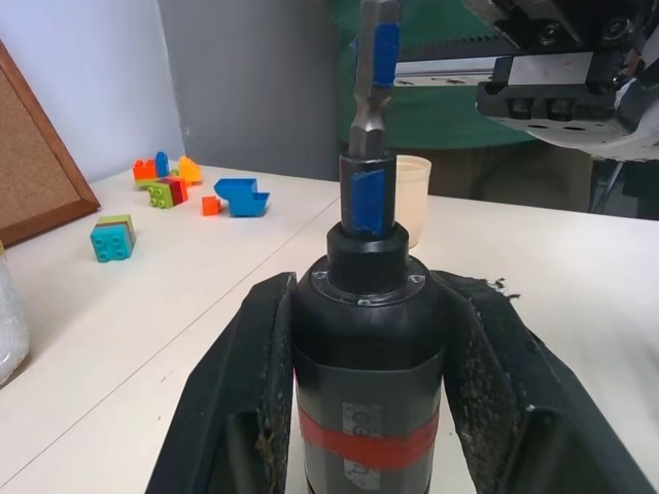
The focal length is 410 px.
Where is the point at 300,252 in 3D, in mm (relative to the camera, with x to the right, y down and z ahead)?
(-31, 3, 426)

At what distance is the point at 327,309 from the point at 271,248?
36.2 cm

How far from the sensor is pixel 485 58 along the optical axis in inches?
4.53

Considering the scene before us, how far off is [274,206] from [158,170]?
0.670ft

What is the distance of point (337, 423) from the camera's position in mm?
83

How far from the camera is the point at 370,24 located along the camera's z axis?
71 millimetres

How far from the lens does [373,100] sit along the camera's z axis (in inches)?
2.91

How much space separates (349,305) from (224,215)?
46.9cm

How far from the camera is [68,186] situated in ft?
1.711

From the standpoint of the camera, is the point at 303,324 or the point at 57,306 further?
the point at 57,306

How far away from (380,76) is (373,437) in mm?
70

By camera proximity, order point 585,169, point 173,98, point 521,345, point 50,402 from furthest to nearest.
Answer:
1. point 173,98
2. point 585,169
3. point 50,402
4. point 521,345

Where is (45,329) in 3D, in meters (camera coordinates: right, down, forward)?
(-0.222, 0.063, 0.315)

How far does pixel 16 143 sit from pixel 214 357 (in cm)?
56.4

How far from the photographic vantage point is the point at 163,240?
0.460m

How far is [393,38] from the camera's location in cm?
7.4

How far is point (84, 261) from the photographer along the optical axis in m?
0.416

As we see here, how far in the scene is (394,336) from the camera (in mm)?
74

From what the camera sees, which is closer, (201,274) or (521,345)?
(521,345)

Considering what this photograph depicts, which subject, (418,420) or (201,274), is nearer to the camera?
(418,420)

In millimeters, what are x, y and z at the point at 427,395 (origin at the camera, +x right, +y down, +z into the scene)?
(20, 29, 82)

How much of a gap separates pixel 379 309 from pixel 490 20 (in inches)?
3.20

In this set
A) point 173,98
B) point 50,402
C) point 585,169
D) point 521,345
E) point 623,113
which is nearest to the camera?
point 521,345
